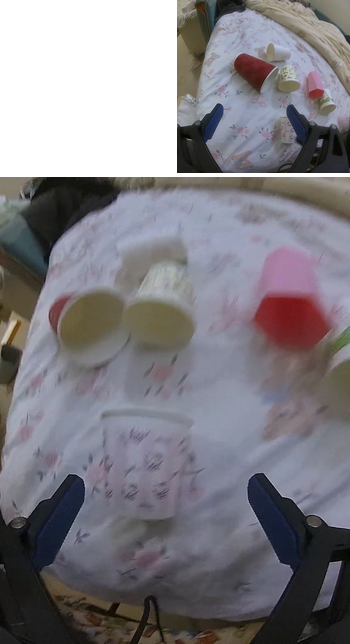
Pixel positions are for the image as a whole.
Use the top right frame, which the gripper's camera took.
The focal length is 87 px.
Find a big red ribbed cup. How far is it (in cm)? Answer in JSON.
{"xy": [254, 71], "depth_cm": 22.4}
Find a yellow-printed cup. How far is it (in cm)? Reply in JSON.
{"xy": [288, 78], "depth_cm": 23.7}
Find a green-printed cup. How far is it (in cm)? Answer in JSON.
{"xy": [326, 102], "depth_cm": 22.0}
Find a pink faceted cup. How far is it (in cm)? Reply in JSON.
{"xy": [315, 85], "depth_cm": 25.0}
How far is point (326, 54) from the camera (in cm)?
37.6
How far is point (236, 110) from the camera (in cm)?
22.1
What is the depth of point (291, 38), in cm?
45.0
